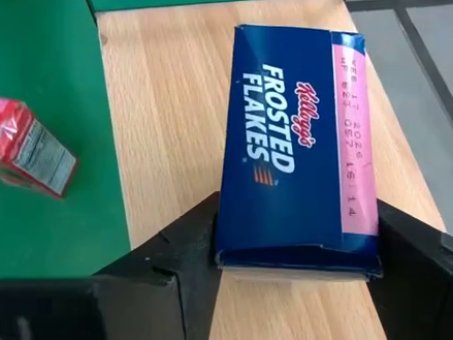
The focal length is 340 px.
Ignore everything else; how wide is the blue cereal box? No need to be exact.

approximately 4 cm

